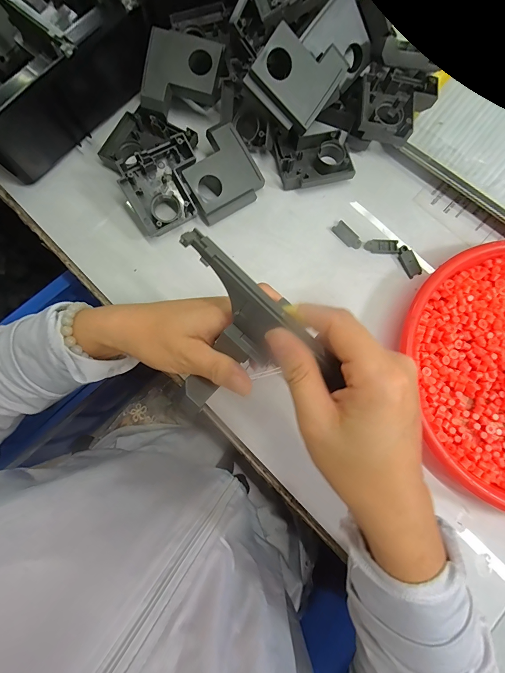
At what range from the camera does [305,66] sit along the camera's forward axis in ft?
0.97

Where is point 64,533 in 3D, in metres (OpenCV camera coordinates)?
(-0.109, 0.114, 0.183)

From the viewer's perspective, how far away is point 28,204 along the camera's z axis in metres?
0.35

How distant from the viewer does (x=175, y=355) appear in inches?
8.21

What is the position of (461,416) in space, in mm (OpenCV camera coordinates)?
(200, 76, 302)

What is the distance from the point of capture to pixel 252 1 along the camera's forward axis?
0.30 metres

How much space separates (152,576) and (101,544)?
1.42 inches

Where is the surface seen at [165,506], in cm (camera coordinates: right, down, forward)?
(-6.5, 12.8, 23.7)

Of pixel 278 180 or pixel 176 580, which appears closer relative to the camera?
pixel 176 580

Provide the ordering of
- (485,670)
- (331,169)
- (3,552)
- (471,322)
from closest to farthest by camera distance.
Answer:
(3,552), (485,670), (471,322), (331,169)

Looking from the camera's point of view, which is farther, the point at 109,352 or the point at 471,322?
the point at 471,322

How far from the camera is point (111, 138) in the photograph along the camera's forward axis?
34.9 centimetres

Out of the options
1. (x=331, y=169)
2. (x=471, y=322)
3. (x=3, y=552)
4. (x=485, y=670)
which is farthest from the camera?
(x=331, y=169)

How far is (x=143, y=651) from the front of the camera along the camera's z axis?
6.11 inches

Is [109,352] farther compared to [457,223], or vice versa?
[457,223]

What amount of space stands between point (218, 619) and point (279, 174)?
39.3 cm

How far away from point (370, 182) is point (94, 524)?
0.41 meters

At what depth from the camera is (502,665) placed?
0.27m

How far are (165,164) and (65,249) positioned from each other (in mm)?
141

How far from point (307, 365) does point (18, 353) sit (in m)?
0.21

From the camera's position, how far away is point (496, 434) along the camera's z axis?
30.1 centimetres

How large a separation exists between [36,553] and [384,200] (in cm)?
42.1

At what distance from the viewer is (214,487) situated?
280 millimetres
